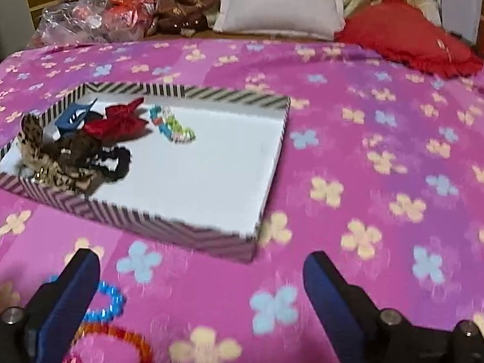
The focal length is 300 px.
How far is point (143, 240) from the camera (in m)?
0.257
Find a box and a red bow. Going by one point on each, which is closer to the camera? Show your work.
Box: at (200, 196), depth ≈ 29.2 cm
Red bow: at (120, 125), depth ≈ 37.2 cm
Depths: 29.2 < 37.2
Closer to the camera: box
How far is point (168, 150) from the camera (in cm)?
35.2
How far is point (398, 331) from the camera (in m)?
0.061
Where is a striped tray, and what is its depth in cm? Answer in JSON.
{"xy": [175, 232], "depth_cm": 23.2}
